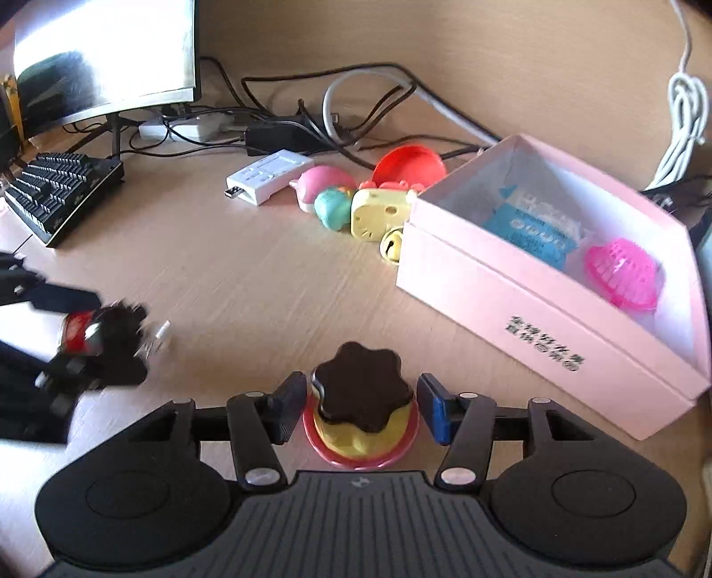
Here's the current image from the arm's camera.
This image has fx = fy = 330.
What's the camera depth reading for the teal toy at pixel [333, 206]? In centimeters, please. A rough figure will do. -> 23 centimetres.
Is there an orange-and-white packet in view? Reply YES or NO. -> NO.
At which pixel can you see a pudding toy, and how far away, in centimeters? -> [360, 407], 11 centimetres
